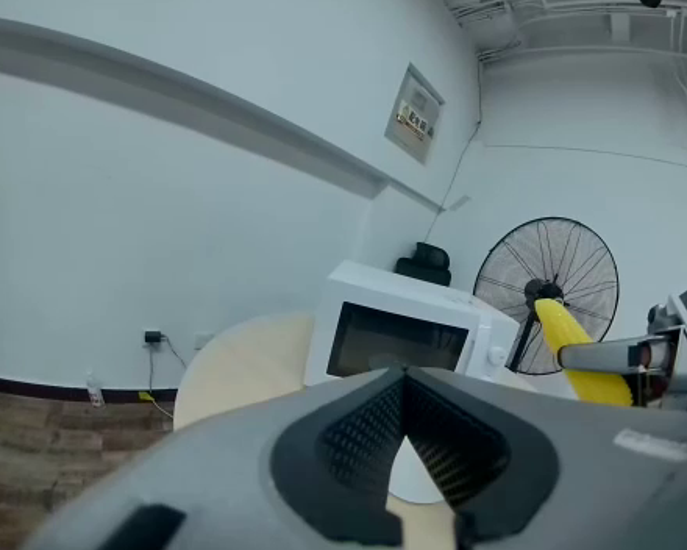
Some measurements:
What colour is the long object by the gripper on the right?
It's yellow.

between pixel (519,300) and pixel (531,136) which is further from camera
Answer in a sentence.
That would be pixel (531,136).

Find which of the fan at (550,280) and the point at (561,325) lies farther from the camera. Answer in a sentence.
The fan is further away.

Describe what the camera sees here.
A gripper with dark textured fingers fills the bottom of the view, with a microwave on a light round-edged table beyond it. On the right, another arm's gripper is by a long object in front of a large round fan. The room has pale walls with a framed picture hung up high.

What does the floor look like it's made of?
It looks like wood or wood-effect planks.

